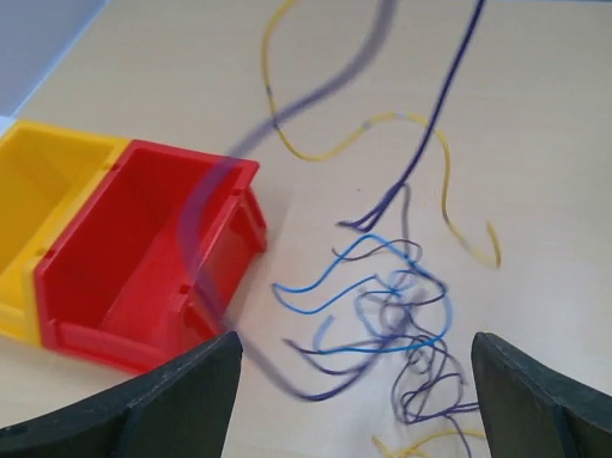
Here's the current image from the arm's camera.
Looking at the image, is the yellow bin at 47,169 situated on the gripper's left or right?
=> left
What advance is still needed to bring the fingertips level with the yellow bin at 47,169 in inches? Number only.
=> 11.2
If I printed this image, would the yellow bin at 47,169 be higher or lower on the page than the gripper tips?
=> Higher.
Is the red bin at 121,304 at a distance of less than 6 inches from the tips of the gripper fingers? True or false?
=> False.
